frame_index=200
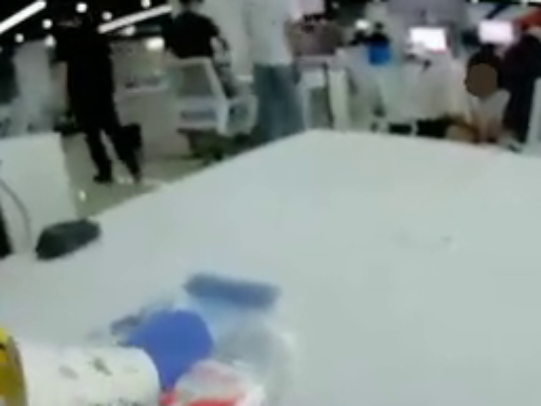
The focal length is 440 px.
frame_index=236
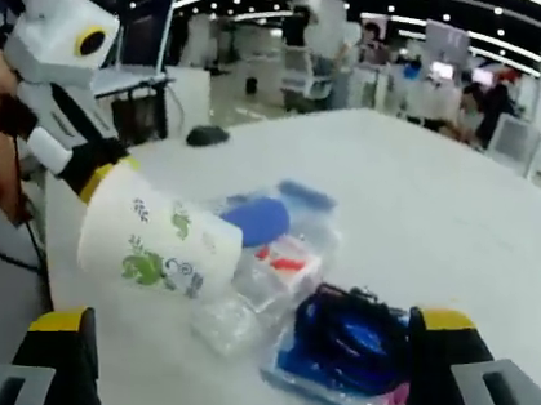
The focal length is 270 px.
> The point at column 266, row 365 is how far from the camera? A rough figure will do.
19 centimetres
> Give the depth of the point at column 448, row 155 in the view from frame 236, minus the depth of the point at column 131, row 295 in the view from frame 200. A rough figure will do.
26 centimetres
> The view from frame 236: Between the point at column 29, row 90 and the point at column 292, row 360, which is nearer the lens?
The point at column 29, row 90
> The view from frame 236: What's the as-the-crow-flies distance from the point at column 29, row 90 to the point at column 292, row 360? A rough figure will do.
27 centimetres
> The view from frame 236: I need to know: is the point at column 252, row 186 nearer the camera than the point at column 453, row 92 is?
Yes
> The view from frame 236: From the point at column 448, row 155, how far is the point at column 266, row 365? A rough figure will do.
79 centimetres
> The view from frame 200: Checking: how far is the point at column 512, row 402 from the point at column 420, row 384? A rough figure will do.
7 centimetres
